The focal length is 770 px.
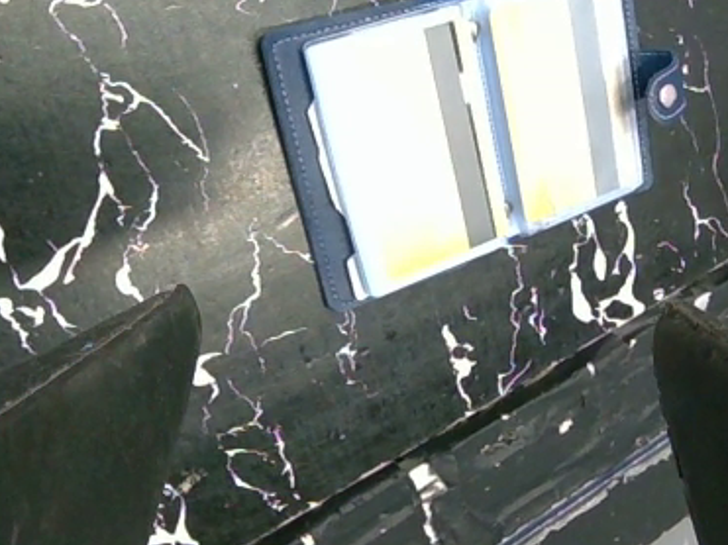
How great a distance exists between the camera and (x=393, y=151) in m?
0.270

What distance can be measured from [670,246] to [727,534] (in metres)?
0.265

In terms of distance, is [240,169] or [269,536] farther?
[269,536]

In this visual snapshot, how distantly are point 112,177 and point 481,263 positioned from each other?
0.476 ft

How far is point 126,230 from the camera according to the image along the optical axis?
25.3 cm

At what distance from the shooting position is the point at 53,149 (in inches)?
9.36

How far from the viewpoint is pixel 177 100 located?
248mm

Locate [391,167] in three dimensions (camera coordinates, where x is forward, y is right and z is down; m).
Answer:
(0.272, 0.010, -0.037)

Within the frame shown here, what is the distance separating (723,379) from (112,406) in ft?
0.292

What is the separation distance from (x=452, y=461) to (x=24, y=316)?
0.181 m

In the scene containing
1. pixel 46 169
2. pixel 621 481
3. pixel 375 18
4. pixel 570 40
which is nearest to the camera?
pixel 46 169

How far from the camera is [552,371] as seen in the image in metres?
0.346

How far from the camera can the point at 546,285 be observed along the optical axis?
0.329 m

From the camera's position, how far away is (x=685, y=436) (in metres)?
0.127

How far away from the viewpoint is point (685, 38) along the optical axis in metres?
0.324

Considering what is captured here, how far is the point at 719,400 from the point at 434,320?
0.657 ft

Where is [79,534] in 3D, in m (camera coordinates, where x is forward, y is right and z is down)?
(0.108, -0.037, 0.035)

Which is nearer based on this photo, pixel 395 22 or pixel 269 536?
pixel 395 22

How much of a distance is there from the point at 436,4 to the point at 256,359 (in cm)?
14.2

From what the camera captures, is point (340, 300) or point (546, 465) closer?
point (340, 300)

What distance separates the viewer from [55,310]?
25.2 centimetres

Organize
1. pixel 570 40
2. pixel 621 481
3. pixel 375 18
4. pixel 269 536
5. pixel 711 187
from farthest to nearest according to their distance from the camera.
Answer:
pixel 621 481, pixel 711 187, pixel 269 536, pixel 570 40, pixel 375 18

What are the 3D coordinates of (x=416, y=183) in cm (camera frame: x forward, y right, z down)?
(27.8, 2.0, -3.3)
